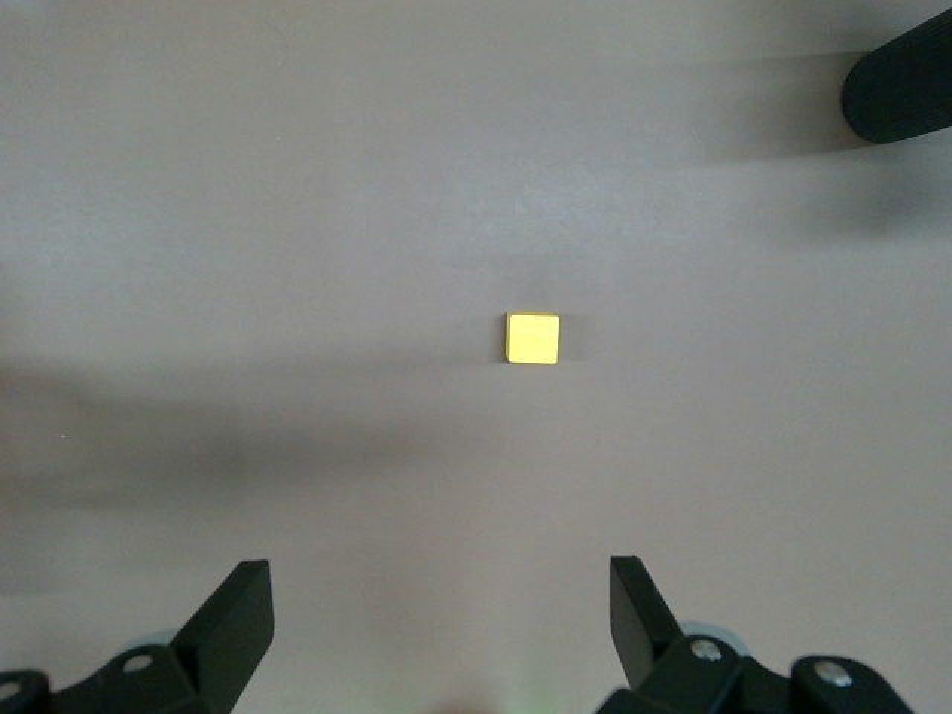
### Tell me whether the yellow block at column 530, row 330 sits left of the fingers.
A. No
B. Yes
A.

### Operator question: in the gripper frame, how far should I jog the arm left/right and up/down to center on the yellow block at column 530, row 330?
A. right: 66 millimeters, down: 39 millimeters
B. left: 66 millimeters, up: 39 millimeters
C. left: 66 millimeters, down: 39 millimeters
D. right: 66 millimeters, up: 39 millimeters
D.

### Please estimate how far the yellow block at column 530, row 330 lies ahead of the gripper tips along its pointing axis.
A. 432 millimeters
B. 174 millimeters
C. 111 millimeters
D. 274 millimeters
A.

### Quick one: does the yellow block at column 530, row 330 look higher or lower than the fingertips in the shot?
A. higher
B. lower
A.

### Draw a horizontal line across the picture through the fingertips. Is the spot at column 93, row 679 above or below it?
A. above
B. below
B.

